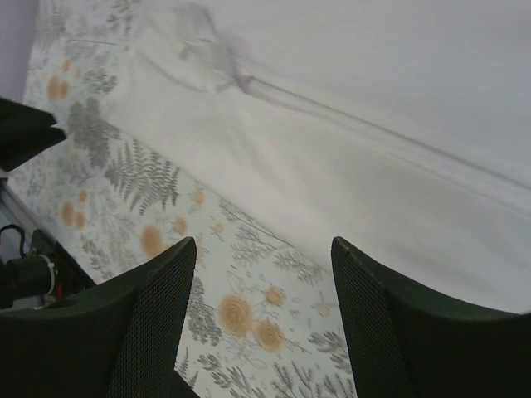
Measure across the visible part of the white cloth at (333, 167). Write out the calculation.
Actual size ≈ 11.6 cm
Endpoints: (293, 245), (358, 120)
Apparent size = √((358 - 293)² + (245 - 120)²) = 141 px
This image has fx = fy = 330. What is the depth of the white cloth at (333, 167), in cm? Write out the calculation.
Depth = focal length × actual size / apparent size = 330 × 11.6 / 141 = 27.1 cm
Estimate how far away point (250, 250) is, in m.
0.309
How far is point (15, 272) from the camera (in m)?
0.470
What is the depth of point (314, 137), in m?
0.273
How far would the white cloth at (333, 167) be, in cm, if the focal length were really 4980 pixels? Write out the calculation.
Depth = focal length × actual size / apparent size = 4980 × 11.6 / 141 = 409.7 cm
